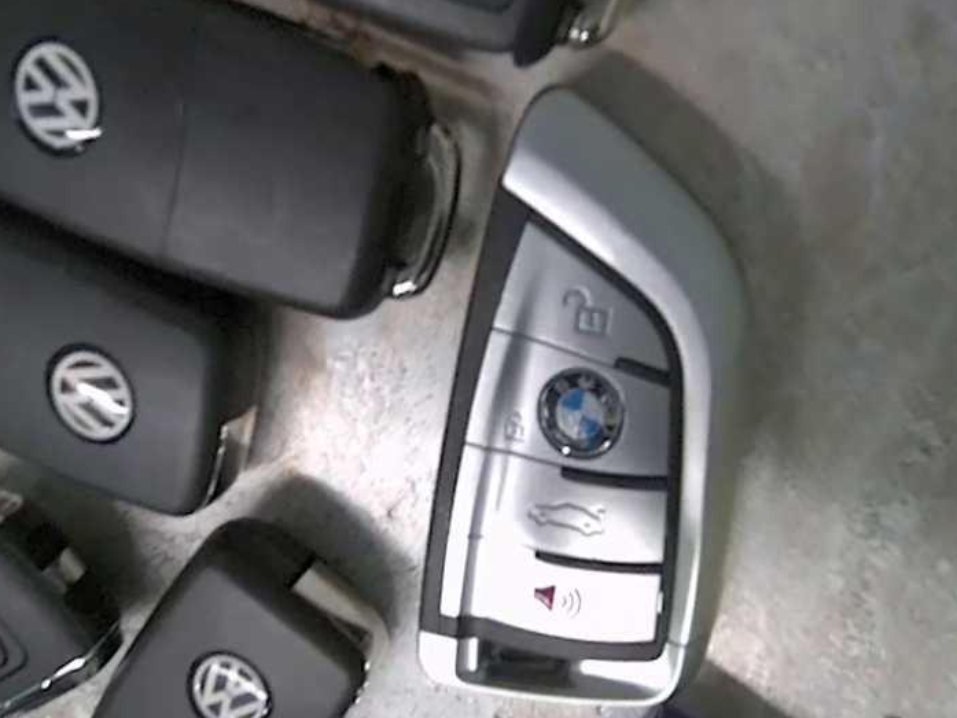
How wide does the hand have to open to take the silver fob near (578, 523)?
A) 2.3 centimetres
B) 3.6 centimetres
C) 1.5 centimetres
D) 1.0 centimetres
B) 3.6 centimetres
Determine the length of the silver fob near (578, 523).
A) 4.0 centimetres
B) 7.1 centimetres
B) 7.1 centimetres
